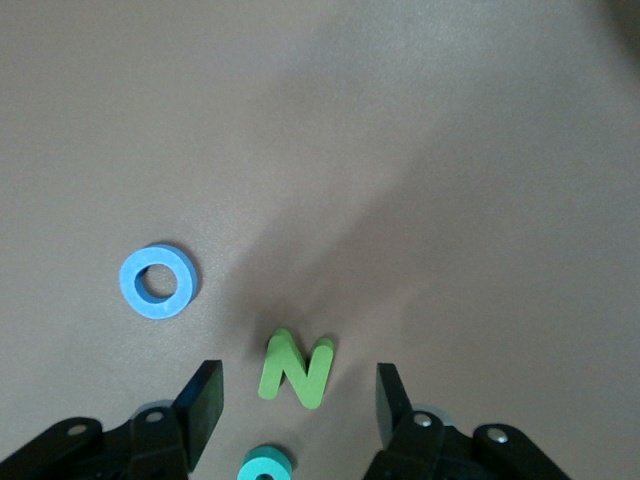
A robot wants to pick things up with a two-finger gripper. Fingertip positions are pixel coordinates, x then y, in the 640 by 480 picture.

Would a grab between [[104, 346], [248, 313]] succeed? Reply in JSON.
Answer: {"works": false, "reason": "misses"}

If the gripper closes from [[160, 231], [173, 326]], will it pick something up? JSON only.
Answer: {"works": true}

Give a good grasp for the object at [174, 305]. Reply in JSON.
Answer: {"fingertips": [[125, 227], [195, 330]]}

